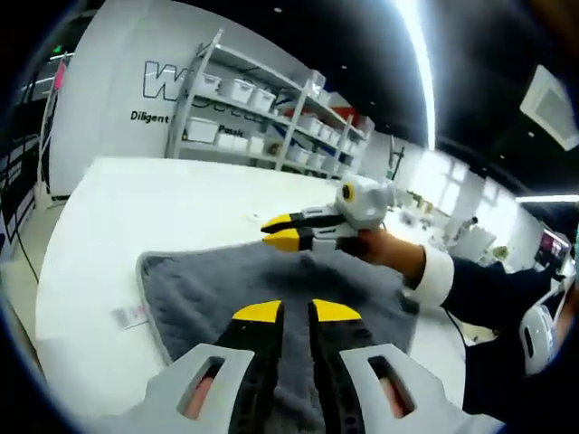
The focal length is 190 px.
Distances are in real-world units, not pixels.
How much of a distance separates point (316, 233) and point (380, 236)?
11.1 cm

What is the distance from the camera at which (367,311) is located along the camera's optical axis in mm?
264

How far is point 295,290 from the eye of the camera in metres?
0.270

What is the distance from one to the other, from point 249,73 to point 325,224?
8.679 ft

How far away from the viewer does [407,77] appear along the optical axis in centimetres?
221.7

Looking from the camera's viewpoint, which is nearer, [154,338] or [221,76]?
[154,338]

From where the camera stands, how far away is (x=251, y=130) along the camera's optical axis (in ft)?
8.706

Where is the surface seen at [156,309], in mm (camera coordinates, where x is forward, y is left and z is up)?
(151, 148, -101)

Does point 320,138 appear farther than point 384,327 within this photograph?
Yes

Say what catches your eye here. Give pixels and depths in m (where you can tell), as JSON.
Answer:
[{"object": "grey towel", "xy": [226, 289], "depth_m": 0.226}, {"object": "white desk", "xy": [118, 208]}, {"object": "small label", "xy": [131, 316]}]

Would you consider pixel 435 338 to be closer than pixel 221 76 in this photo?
Yes

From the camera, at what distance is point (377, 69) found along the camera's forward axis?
2386 mm

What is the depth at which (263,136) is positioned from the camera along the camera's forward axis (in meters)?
2.700

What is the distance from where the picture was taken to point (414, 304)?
0.306 metres

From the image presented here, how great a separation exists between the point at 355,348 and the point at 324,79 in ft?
10.953

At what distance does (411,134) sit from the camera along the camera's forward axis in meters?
4.737

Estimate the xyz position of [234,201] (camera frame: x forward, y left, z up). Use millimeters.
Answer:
(526, 165, 43)

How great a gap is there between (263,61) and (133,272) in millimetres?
3149
